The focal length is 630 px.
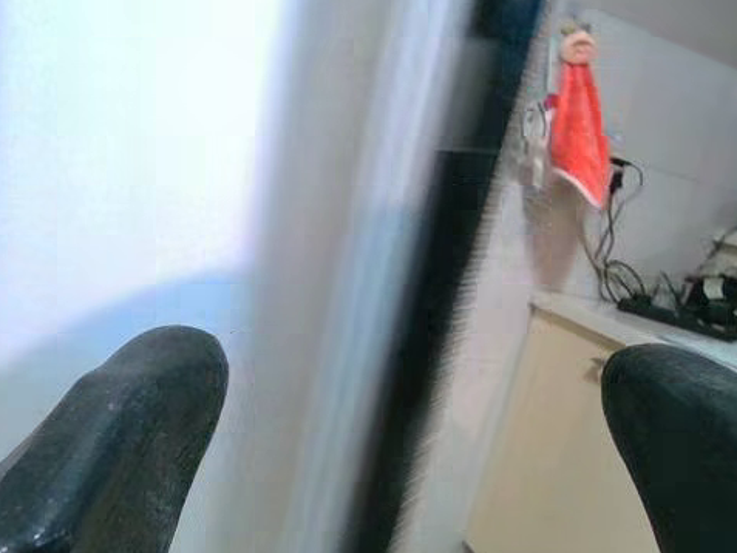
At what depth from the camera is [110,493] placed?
6.2 centimetres

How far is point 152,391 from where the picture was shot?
0.247 ft

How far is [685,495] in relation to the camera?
7.9 centimetres

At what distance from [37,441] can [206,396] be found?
0.084 ft

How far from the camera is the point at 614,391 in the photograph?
0.323ft

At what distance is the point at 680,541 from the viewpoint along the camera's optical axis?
0.079 meters

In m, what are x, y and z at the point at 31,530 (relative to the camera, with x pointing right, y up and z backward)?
(-0.030, -0.023, -0.055)

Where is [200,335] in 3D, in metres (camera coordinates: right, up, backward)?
(-0.025, -0.009, -0.093)

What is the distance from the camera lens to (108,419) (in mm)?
67

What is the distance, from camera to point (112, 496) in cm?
6.2

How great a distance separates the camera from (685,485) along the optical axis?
7.9cm

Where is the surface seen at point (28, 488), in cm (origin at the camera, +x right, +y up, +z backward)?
(-3.2, -2.0, -5.8)

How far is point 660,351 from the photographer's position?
0.095 meters
